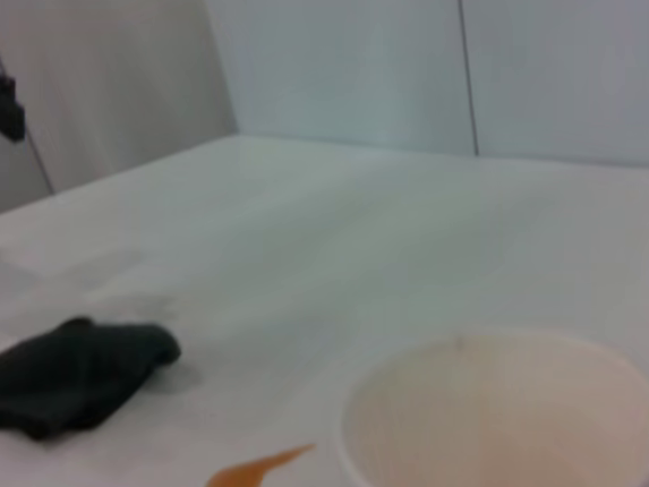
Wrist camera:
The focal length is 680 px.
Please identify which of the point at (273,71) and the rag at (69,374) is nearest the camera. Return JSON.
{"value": "rag at (69,374)"}
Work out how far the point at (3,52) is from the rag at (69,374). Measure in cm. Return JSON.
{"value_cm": 175.2}
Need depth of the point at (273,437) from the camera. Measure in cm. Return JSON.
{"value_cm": 29.3}
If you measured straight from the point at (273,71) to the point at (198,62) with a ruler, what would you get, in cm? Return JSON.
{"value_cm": 46.0}
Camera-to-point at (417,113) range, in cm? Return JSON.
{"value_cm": 63.5}
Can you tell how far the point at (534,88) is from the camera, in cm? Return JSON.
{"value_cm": 53.3}
